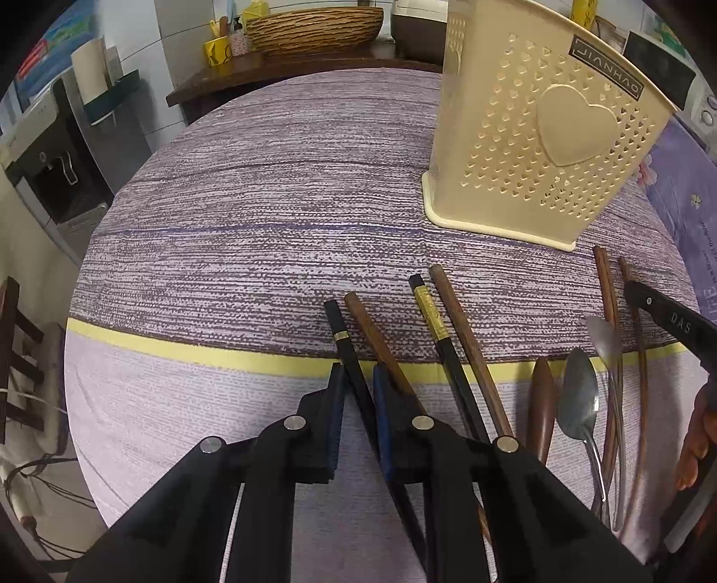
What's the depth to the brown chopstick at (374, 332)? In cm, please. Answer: About 13.5 cm.
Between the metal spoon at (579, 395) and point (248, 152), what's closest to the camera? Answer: The metal spoon at (579, 395) sits closer.
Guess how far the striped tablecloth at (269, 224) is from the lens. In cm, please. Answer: About 17.3 cm from the camera.
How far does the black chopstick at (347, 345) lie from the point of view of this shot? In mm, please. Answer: I'd estimate 132 mm.
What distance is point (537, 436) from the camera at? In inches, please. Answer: About 3.9 in.
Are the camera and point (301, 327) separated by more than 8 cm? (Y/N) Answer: Y.
